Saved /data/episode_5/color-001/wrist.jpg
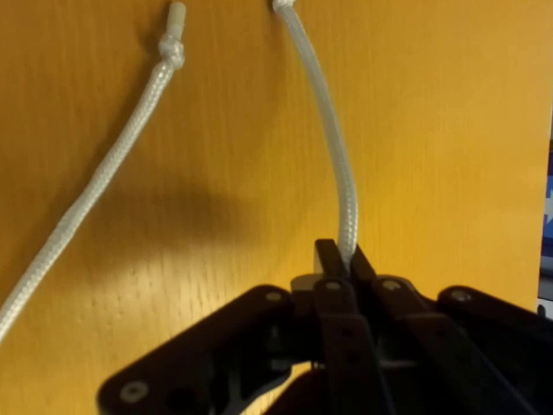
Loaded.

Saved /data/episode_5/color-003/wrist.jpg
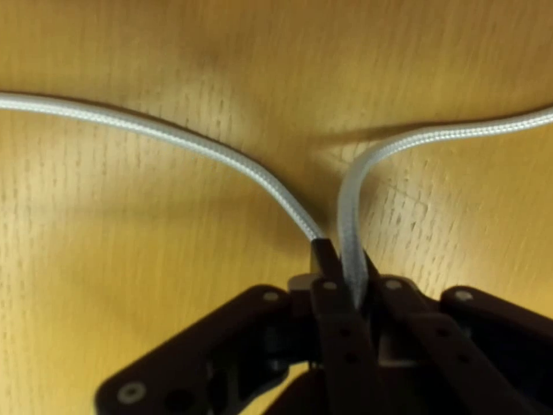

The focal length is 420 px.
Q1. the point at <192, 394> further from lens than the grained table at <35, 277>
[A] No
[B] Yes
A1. [A] No

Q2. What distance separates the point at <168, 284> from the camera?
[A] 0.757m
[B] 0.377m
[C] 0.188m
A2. [C] 0.188m

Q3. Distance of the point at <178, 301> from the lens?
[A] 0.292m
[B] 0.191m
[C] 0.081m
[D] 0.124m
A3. [B] 0.191m

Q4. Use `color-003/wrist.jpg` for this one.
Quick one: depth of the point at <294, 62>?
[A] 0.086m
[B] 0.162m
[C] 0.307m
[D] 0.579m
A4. [B] 0.162m

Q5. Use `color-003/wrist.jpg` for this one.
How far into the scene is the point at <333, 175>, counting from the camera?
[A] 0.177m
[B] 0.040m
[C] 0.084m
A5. [A] 0.177m

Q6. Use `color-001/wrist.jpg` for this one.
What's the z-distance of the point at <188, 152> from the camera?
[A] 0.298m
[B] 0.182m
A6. [B] 0.182m

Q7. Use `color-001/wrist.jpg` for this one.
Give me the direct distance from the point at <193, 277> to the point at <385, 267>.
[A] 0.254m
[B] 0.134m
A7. [B] 0.134m

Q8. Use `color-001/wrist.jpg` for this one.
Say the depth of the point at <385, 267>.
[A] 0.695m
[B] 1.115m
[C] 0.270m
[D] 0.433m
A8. [C] 0.270m

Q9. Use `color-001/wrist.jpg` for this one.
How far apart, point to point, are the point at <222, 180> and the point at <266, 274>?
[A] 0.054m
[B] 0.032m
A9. [A] 0.054m

